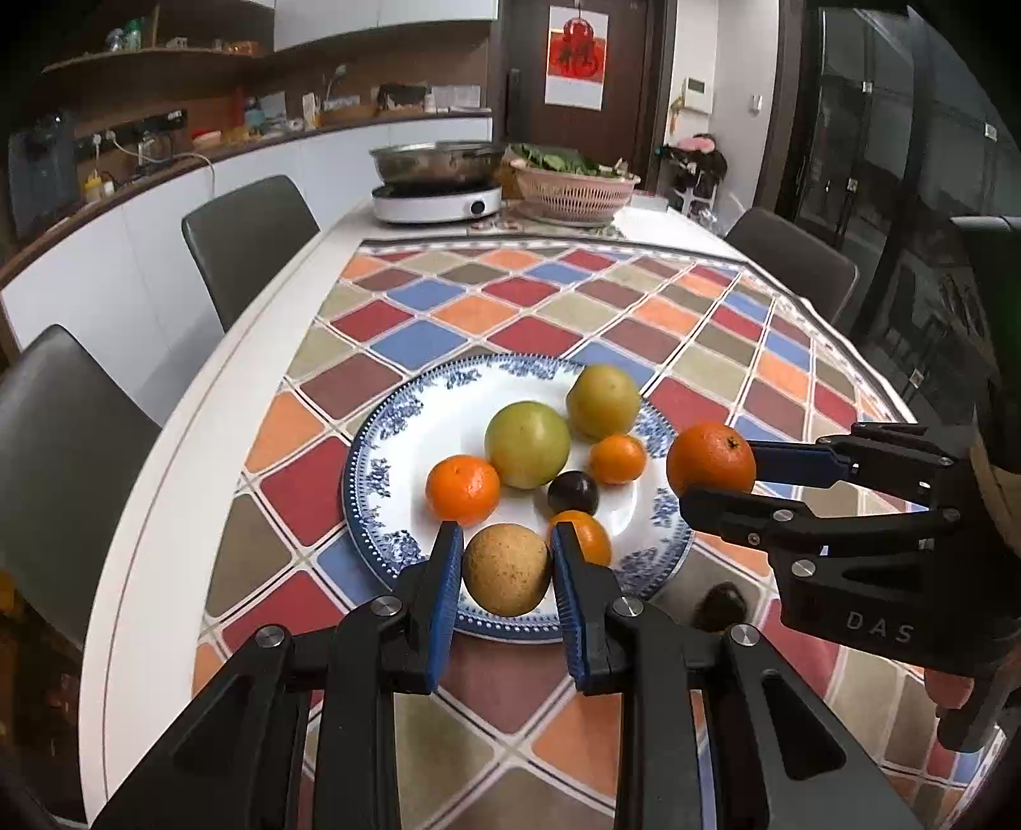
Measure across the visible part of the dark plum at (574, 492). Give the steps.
Actual size: about 2.8 cm
Edge pixels: (547, 492), (598, 493)
Size in pixels = sqrt((598 - 547)^2 + (493 - 492)^2) = 51 px
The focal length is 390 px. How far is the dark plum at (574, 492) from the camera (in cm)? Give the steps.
Distance from the camera = focal length * actual size / size in pixels = 390 * 2.8 / 51 = 21.4 cm
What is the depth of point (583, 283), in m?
0.46
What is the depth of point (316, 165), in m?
1.32
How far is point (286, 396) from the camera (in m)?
0.29
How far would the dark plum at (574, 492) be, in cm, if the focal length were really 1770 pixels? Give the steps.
Distance from the camera = focal length * actual size / size in pixels = 1770 * 2.8 / 51 = 97.2 cm
